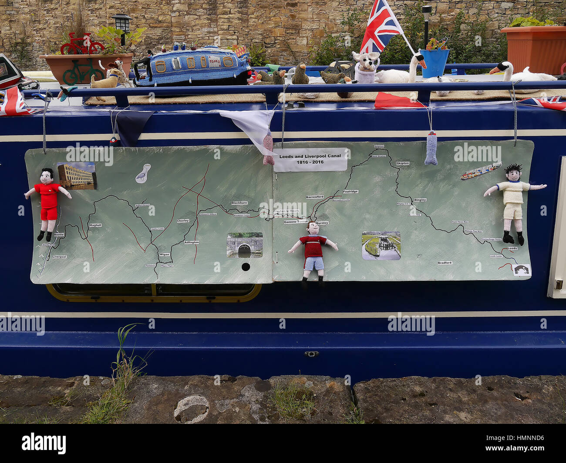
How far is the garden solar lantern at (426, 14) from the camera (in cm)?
434.0
